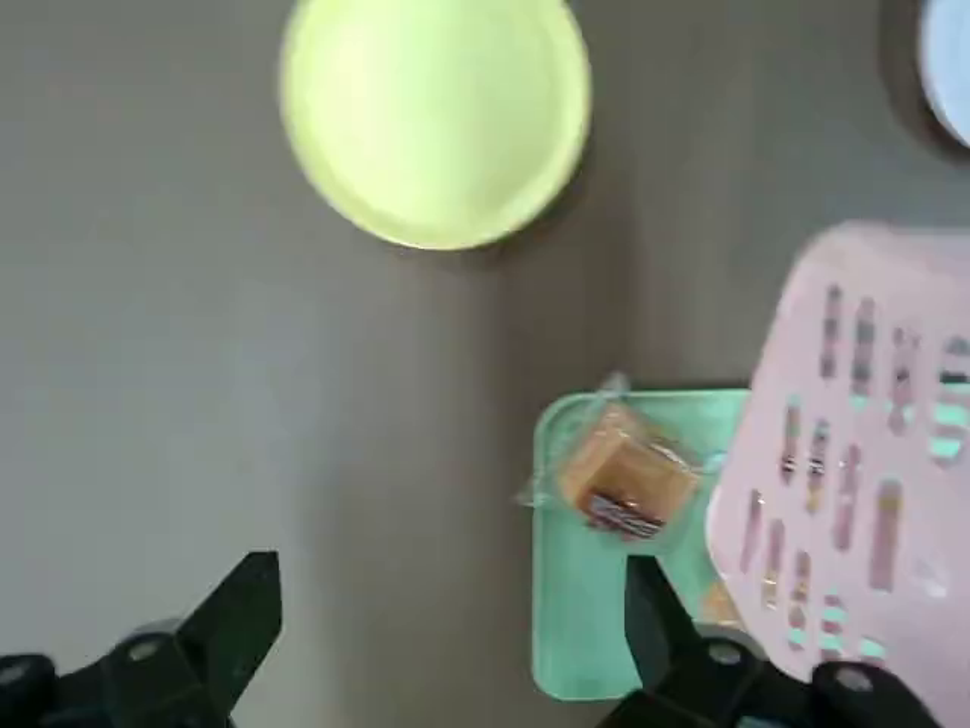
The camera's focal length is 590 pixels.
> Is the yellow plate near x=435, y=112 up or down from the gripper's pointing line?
Shift up.
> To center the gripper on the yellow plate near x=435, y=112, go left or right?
That's left.
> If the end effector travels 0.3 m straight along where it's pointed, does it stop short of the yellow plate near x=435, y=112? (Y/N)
N
